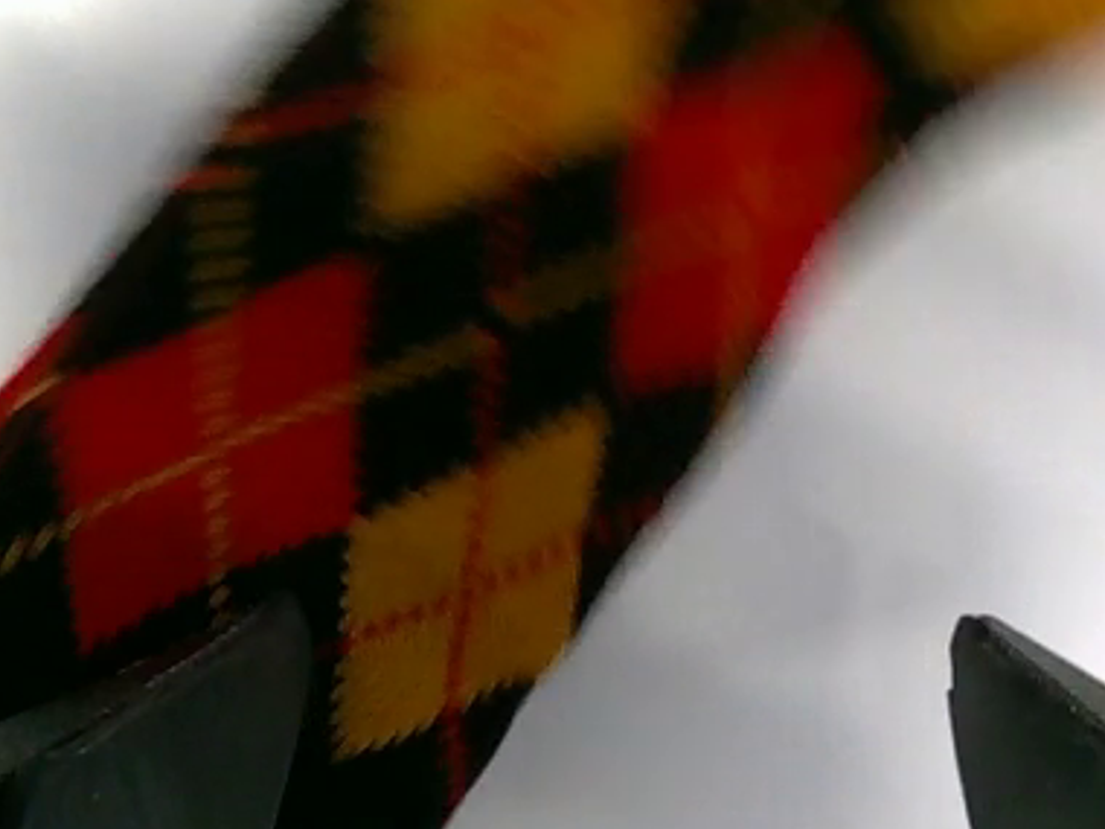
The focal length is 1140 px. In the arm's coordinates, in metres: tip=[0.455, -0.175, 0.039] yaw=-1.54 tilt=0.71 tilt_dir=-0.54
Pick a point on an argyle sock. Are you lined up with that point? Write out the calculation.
Argyle sock: at (420, 347)
Going straight down, the gripper lands at: (584, 593)
Gap right in the image ~ -0.023 m
Gap up in the image ~ 0.038 m
Image right, in the arm's axes = (cos(yaw), sin(yaw)) = (cos(-1.54), sin(-1.54)) = (0.031, -1.000)
Image up, in the arm's axes = (-sin(yaw), cos(yaw)) = (1.000, 0.031)
Move = gap right * image right + gap up * image up = -0.023 * (0.031, -1.000) + 0.038 * (1.000, 0.031) = (0.037, 0.024) m
Goal = tip + move = (0.455, -0.175) + (0.037, 0.024) = (0.492, -0.151) m
Length of the move = sqrt(0.037**2 + 0.024**2) = 0.044 m
Lined up (within 0.02 m)? 0.044 >= 0.02, so no
